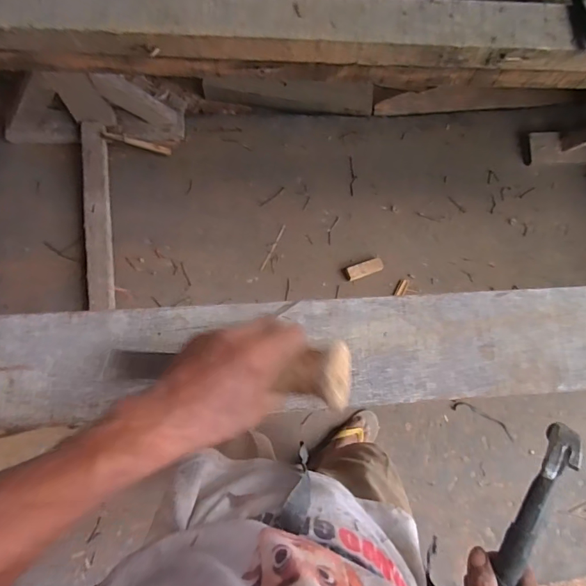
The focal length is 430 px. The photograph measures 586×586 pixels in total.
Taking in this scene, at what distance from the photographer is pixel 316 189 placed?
1.312 meters

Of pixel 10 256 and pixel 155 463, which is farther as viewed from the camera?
pixel 10 256

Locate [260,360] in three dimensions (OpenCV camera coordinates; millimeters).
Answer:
(-23, 51, 323)

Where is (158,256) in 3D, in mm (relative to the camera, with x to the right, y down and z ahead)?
(-379, -101, 1268)

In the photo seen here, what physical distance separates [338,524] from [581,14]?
624 millimetres

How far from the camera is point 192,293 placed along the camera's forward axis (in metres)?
1.279

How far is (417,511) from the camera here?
119.8 cm

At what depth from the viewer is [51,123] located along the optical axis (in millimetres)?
1225

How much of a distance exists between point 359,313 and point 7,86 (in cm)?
127.7

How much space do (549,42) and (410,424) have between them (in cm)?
102.3

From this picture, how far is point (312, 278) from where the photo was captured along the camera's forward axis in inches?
49.97

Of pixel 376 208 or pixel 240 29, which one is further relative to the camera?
pixel 376 208

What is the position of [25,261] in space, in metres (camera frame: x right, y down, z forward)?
(-0.723, -0.083, 1.238)

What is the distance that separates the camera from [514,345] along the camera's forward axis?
1.451ft

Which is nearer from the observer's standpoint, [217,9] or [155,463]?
[155,463]

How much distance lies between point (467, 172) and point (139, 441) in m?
1.316

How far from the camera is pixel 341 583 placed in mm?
307

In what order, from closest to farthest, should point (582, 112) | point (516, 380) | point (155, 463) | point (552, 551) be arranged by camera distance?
point (155, 463)
point (516, 380)
point (552, 551)
point (582, 112)

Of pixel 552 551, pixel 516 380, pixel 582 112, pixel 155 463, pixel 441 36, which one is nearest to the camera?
pixel 155 463

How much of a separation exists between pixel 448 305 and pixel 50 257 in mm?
1157

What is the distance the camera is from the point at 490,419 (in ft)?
4.045

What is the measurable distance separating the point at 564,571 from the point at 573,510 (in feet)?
0.567

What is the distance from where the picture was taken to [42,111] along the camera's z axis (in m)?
1.181
